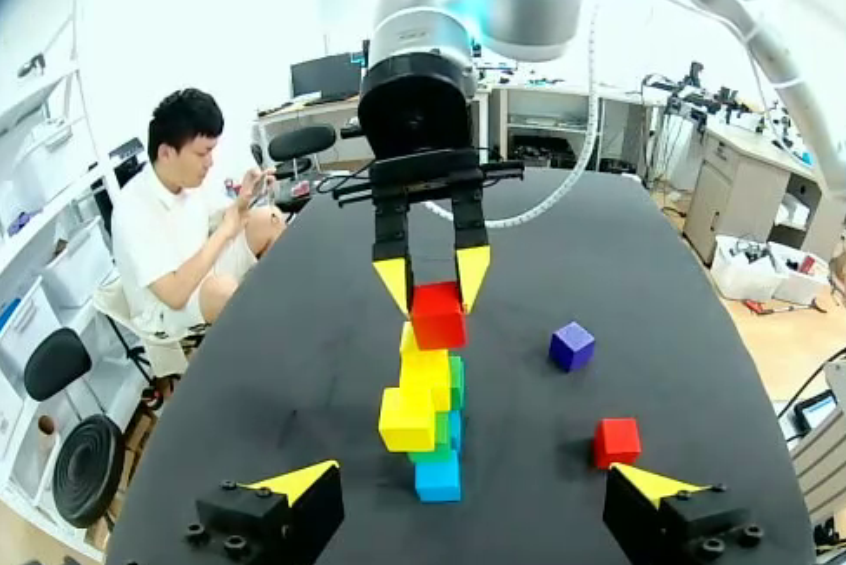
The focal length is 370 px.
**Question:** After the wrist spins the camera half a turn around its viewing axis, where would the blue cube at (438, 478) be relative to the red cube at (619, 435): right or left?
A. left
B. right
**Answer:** B.

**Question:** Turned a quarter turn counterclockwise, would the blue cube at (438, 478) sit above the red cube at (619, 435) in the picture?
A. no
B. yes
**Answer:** A.

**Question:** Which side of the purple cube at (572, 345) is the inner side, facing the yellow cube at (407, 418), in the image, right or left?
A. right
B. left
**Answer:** B.

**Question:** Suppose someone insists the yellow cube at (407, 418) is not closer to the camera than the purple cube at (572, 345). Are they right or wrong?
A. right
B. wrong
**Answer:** B.

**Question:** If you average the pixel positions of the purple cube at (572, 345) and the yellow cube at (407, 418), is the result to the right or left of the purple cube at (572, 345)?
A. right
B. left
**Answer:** B.

